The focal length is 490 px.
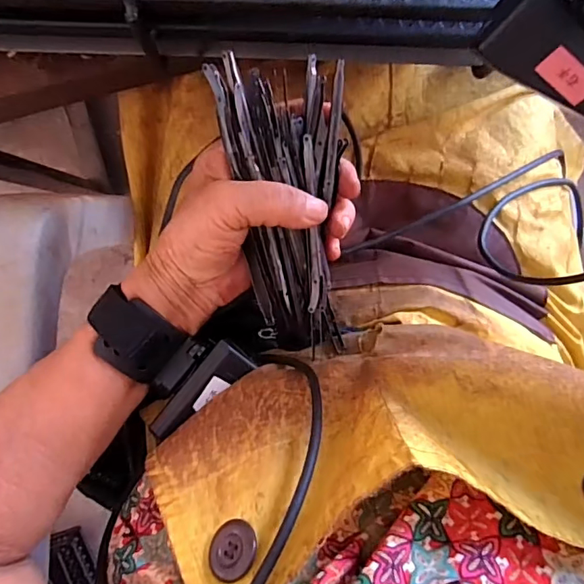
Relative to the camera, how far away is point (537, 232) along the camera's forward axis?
0.374m

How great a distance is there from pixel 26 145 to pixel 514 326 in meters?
0.850

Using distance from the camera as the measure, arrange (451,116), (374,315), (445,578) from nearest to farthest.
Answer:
(445,578) → (374,315) → (451,116)

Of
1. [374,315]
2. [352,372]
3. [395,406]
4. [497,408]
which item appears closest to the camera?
[395,406]

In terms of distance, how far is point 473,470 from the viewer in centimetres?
21.0

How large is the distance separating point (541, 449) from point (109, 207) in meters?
0.327

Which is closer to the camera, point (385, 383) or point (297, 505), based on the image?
point (297, 505)

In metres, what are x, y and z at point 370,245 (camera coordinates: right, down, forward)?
(0.057, -0.034, 0.360)

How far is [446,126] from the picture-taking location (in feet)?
1.219

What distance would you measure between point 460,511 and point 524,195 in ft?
0.851

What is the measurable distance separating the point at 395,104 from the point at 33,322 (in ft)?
1.008

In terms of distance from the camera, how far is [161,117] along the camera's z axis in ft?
1.350

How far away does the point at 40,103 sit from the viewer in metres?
0.373

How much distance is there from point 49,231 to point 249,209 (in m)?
0.133

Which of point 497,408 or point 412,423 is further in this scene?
point 497,408

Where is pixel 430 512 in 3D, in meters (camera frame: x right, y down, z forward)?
(0.058, 0.093, 0.206)

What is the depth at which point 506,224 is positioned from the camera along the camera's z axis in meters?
0.372

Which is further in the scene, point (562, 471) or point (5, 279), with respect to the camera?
point (5, 279)

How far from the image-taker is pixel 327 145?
0.260 m

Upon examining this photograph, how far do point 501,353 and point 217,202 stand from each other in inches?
7.94

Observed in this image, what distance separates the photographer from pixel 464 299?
0.326 meters

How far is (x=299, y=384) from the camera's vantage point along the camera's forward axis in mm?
263

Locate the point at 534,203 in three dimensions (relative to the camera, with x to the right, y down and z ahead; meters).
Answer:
(0.189, -0.069, 0.381)
